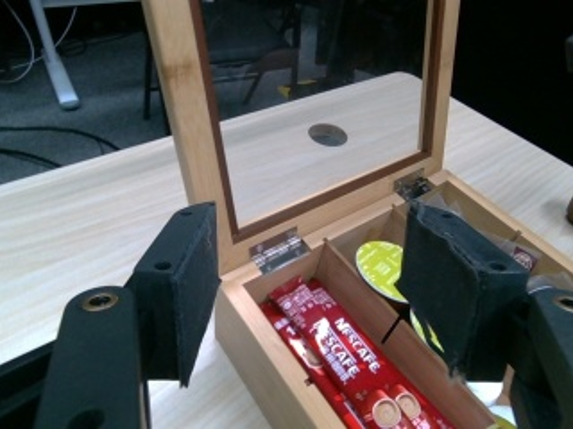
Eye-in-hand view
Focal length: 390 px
**Question:** What's the camera depth reading for the point at column 95, row 260 (inches)?
**Answer:** 12.5 inches.

**Question:** In this picture, how far from the camera is the point at column 251, row 256 (inches)?
**Answer:** 9.7 inches.

**Question:** Estimate the distance that separates the point at column 201, row 185 and the point at column 251, row 256. I need it in inches.
**Answer:** 2.4 inches.

**Question:** In this picture, how far from the camera is the point at column 324, row 394 (inches)?
**Answer:** 8.8 inches.

**Question:** The point at column 74, row 238 — depth (inches)?
**Answer:** 13.0 inches.

**Question:** In this picture, how far from the camera is the point at column 172, row 288 (inches)?
**Answer:** 2.8 inches.

